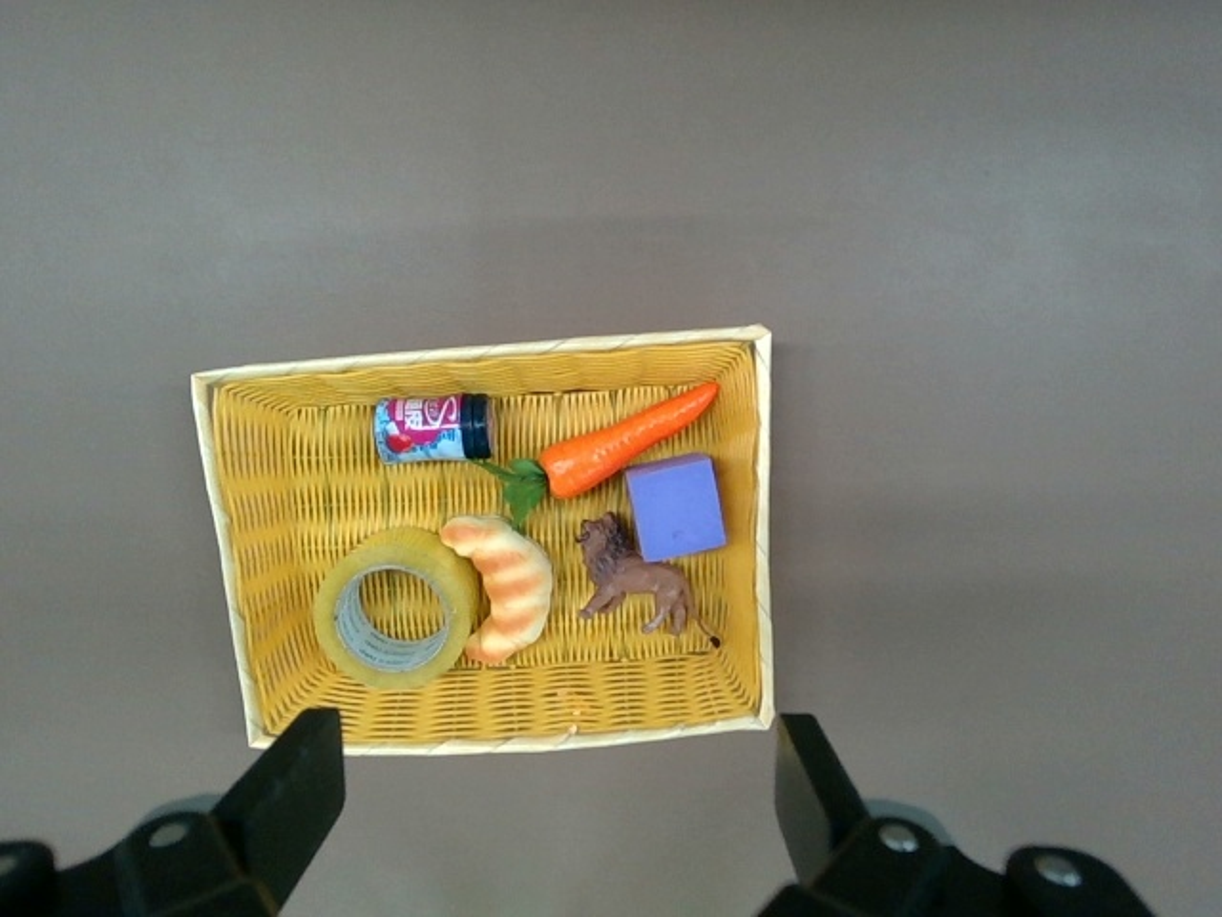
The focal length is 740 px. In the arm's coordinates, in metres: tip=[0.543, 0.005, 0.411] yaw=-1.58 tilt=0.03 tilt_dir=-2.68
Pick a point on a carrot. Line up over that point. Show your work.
Carrot: pixel (579, 463)
Where the gripper would land: (589, 472)
Gap right in the image ~ -0.007 m
Gap up in the image ~ 0.006 m
Image right, in the arm's axes = (cos(yaw), sin(yaw)) = (cos(-1.58), sin(-1.58)) = (-0.009, -1.000)
Image up, in the arm's axes = (-sin(yaw), cos(yaw)) = (1.000, -0.009)
Move = gap right * image right + gap up * image up = -0.007 * (-0.009, -1.000) + 0.006 * (1.000, -0.009) = (0.006, 0.007) m
New position = tip + move = (0.543, 0.005) + (0.006, 0.007) = (0.549, 0.012) m
Length of the move = sqrt(0.006**2 + 0.007**2) = 0.009 m
Lined up before the move (within 0.02 m)? 0.009 < 0.02, so yes
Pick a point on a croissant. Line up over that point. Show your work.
Croissant: pixel (516, 568)
Where the gripper would land: (589, 472)
Gap right in the image ~ -0.054 m
Gap up in the image ~ -0.071 m
Image right, in the arm's axes = (cos(yaw), sin(yaw)) = (cos(-1.58), sin(-1.58)) = (-0.009, -1.000)
Image up, in the arm's axes = (-sin(yaw), cos(yaw)) = (1.000, -0.009)
Move = gap right * image right + gap up * image up = -0.054 * (-0.009, -1.000) + (-0.071) * (1.000, -0.009) = (-0.071, 0.055) m
New position = tip + move = (0.543, 0.005) + (-0.071, 0.055) = (0.472, 0.060) m
Length of the move = sqrt((-0.071)**2 + 0.055**2) = 0.090 m
Lined up before the move (within 0.02 m)? 0.090 >= 0.02, so no
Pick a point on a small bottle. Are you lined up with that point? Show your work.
Small bottle: pixel (447, 428)
Where the gripper would land: (589, 472)
Gap right in the image ~ -0.097 m
Gap up in the image ~ 0.033 m
Image right, in the arm's axes = (cos(yaw), sin(yaw)) = (cos(-1.58), sin(-1.58)) = (-0.009, -1.000)
Image up, in the arm's axes = (-sin(yaw), cos(yaw)) = (1.000, -0.009)
Move = gap right * image right + gap up * image up = -0.097 * (-0.009, -1.000) + 0.033 * (1.000, -0.009) = (0.034, 0.097) m
New position = tip + move = (0.543, 0.005) + (0.034, 0.097) = (0.577, 0.102) m
Length of the move = sqrt(0.034**2 + 0.097**2) = 0.103 m
Lined up (within 0.02 m)? 0.103 >= 0.02, so no
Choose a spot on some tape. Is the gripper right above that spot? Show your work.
Tape: pixel (388, 663)
Where the gripper would land: (589, 472)
Gap right in the image ~ -0.151 m
Gap up in the image ~ -0.141 m
Image right, in the arm's axes = (cos(yaw), sin(yaw)) = (cos(-1.58), sin(-1.58)) = (-0.009, -1.000)
Image up, in the arm's axes = (-sin(yaw), cos(yaw)) = (1.000, -0.009)
Move = gap right * image right + gap up * image up = -0.151 * (-0.009, -1.000) + (-0.141) * (1.000, -0.009) = (-0.140, 0.152) m
New position = tip + move = (0.543, 0.005) + (-0.140, 0.152) = (0.403, 0.157) m
Length of the move = sqrt((-0.140)**2 + 0.152**2) = 0.207 m
Lined up (within 0.02 m)? 0.207 >= 0.02, so no
